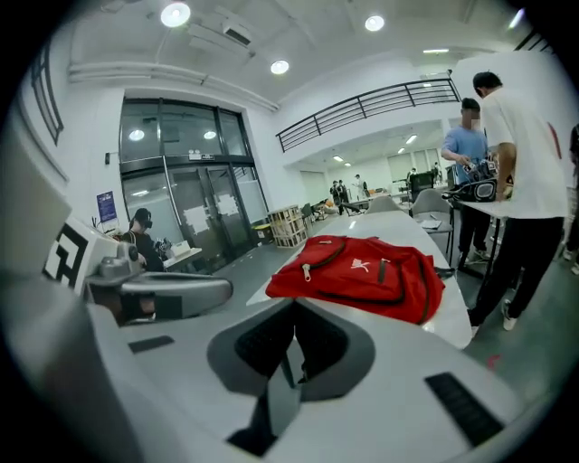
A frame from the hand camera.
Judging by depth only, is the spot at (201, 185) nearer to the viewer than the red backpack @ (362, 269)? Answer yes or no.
no
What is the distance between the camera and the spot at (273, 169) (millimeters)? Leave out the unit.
4321
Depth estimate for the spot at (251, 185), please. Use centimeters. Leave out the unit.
398.5
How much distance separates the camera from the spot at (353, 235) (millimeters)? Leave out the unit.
779
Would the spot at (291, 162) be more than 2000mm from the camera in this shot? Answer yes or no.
yes
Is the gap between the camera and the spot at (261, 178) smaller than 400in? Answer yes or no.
yes
